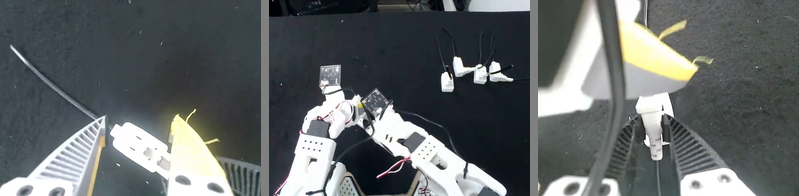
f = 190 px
Prompt: Checking: how far is the spot at [182, 58] from my camera right now? No need to be exact.
Response: 23 centimetres

Prompt: Does the spot at [73, 46] lie beyond 42 centimetres of the camera?
Response: Nope

Prompt: Let me know the depth of the spot at [51, 118]. No need to be exact.
Response: 19 centimetres

Prompt: What's the z-distance of the spot at [253, 77] from the camera? No need to be exact.
Response: 24 centimetres

Prompt: Out of the spot at [216, 12] and the spot at [84, 73], which is closer in?
Response: The spot at [84, 73]

Prompt: Camera-to-spot at [22, 149] range? No need to be exact.
Response: 18 centimetres

